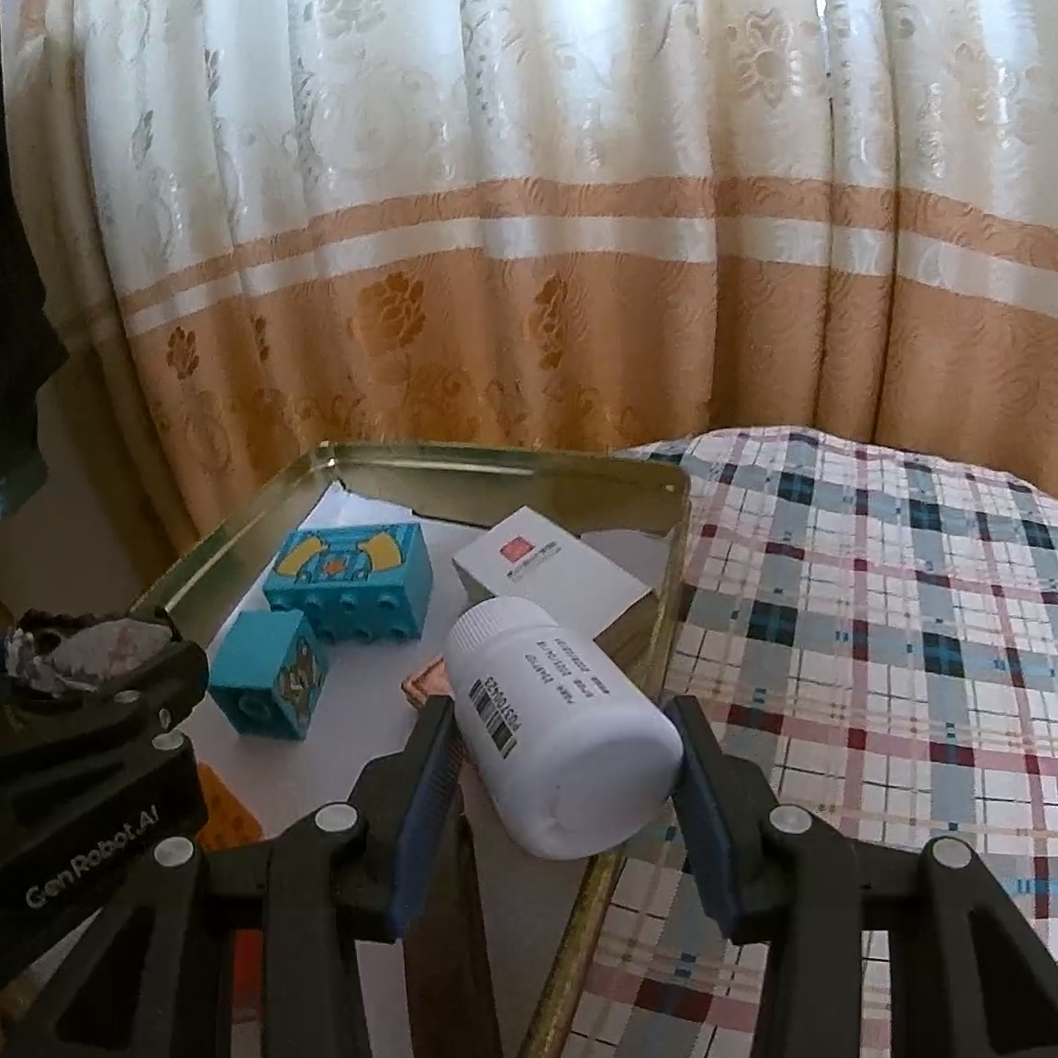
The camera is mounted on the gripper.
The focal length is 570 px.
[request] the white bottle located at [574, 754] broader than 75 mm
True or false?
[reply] False
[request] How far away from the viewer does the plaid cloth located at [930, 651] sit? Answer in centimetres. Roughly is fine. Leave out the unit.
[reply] 21
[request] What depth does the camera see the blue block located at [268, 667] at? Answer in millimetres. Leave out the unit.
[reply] 173
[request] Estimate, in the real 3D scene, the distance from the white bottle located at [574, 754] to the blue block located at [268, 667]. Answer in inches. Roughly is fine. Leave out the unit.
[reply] 5
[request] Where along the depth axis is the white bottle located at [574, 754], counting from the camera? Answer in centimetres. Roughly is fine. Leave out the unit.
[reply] 9
